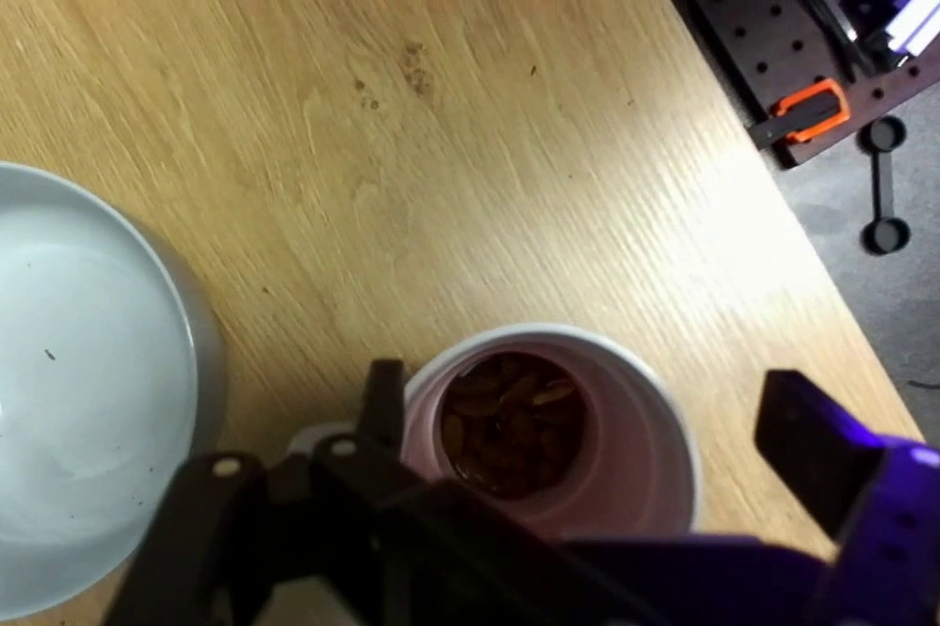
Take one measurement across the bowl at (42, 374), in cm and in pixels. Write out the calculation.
Actual size ≈ 17.4 cm
Opposite edges: (41, 171), (41, 609)
Size in the image = 609 − 171 = 438 px
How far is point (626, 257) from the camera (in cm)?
30.1
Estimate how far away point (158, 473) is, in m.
0.31
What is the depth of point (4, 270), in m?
0.31
